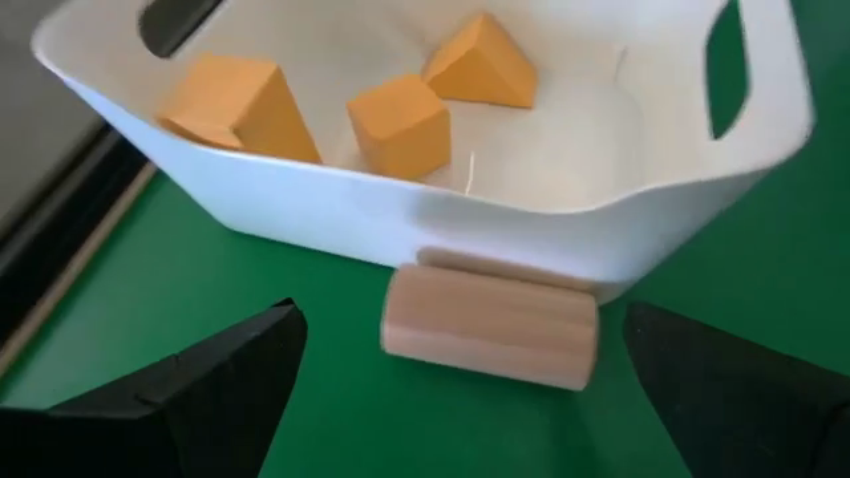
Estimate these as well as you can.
Q1. If the yellow cube located at (x=396, y=113) were spun around to face directly toward the orange block located at (x=229, y=108), which side of the picture would it be facing, right or left?
A1. left

Q2. A person facing the same way as the camera: which side of the orange block located at (x=229, y=108) is the yellow cube located at (x=396, y=113) on for them, right or left?
A2. right

